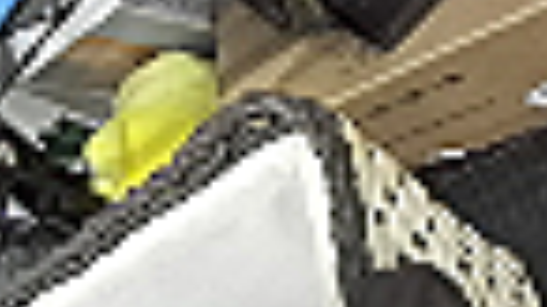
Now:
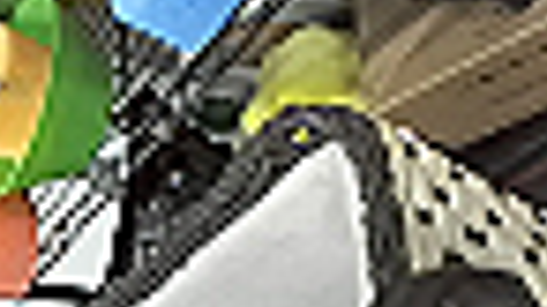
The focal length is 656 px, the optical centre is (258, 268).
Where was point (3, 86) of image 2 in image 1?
out of view
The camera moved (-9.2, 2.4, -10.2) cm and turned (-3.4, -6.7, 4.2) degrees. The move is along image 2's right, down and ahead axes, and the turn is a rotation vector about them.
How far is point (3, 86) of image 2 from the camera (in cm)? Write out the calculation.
In image 1: out of view, so can't triangulate
Estimated depth ≈ 55.7 cm
